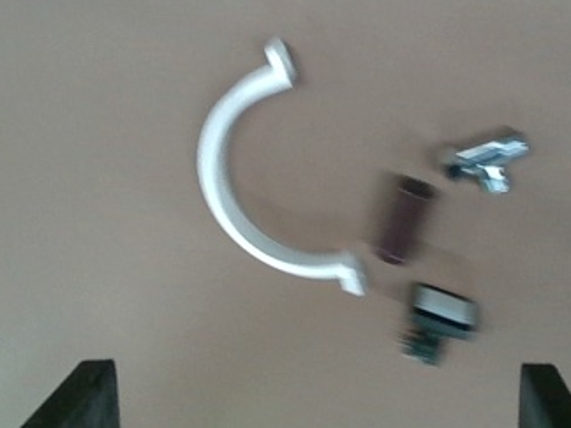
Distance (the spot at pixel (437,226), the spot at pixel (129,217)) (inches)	9.9
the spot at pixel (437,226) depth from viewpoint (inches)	20.4
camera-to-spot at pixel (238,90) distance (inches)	19.5
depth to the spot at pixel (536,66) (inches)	17.7
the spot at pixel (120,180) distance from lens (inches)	22.4
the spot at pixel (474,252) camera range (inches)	20.5
